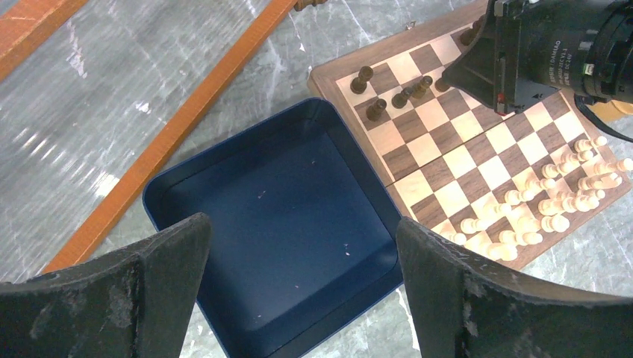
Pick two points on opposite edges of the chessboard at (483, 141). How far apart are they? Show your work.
Real size ≈ 28.9 cm
Edge pixels: (403, 31), (557, 242)
Size in pixels = sqrt((557 - 403)^2 + (242 - 31)^2) = 261 px
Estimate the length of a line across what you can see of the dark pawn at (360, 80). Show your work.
Real size ≈ 3.2 cm
Edge pixels: (354, 93), (368, 66)
Size in pixels = sqrt((368 - 354)^2 + (93 - 66)^2) = 30 px
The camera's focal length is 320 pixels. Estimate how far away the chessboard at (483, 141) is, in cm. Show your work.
Depth = focal length * real size / size in pixels = 320 * 28.9 / 261 = 35.4 cm
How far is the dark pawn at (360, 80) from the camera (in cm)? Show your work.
Depth = focal length * real size / size in pixels = 320 * 3.2 / 30 = 34.1 cm
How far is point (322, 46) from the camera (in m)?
0.372
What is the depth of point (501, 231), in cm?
33.9
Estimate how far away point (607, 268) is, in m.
0.382
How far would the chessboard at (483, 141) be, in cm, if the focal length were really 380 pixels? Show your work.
Depth = focal length * real size / size in pixels = 380 * 28.9 / 261 = 42.1 cm
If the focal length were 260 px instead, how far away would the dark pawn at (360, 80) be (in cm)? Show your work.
Depth = focal length * real size / size in pixels = 260 * 3.2 / 30 = 27.7 cm
